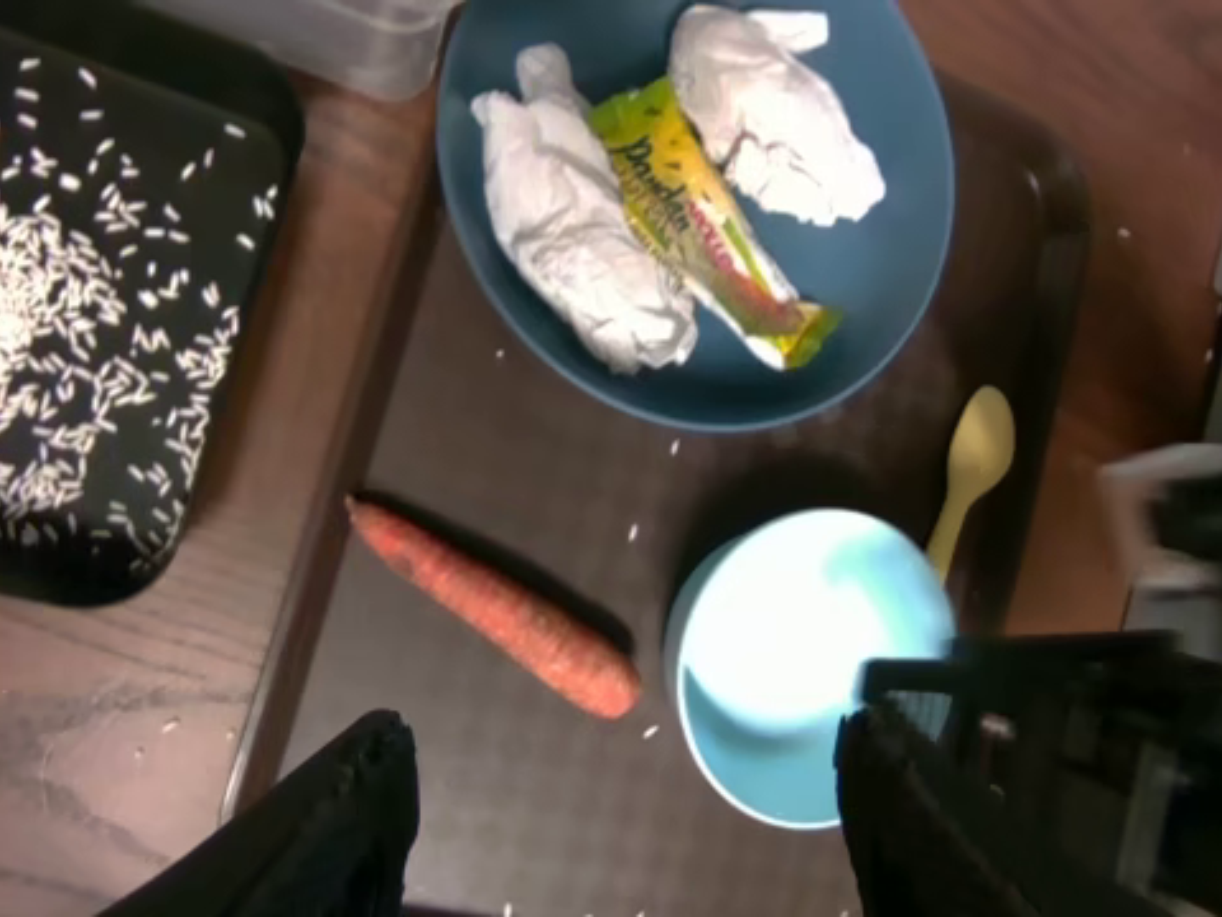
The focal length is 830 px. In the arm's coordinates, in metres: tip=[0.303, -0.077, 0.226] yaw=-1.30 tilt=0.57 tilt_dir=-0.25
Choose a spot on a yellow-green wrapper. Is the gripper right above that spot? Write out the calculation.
Yellow-green wrapper: pixel (706, 217)
Where the gripper would land: (435, 568)
Offset right in the picture ~ 0.104 m
Offset up in the picture ~ 0.139 m
Picture right, in the arm's axes = (cos(yaw), sin(yaw)) = (cos(-1.30), sin(-1.30)) = (0.267, -0.964)
Picture up, in the arm's axes = (-sin(yaw), cos(yaw)) = (0.964, 0.267)
Move = offset right * picture right + offset up * picture up = 0.104 * (0.267, -0.964) + 0.139 * (0.964, 0.267) = (0.162, -0.063) m
Target = tip + move = (0.303, -0.077) + (0.162, -0.063) = (0.465, -0.140) m
Length of the move = sqrt(0.162**2 + (-0.063)**2) = 0.174 m
Lined up (within 0.02 m)? 0.174 >= 0.02, so no
